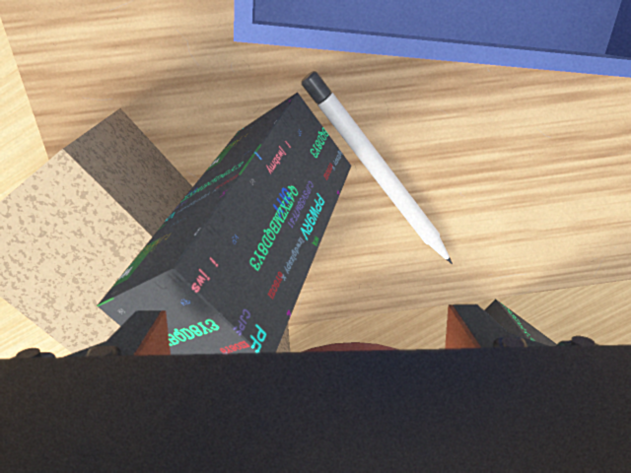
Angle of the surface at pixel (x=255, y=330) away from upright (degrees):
26
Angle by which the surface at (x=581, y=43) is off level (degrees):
0
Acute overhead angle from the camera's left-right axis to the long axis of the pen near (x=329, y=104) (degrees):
52
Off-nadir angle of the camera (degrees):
25
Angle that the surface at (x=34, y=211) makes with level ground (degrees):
0
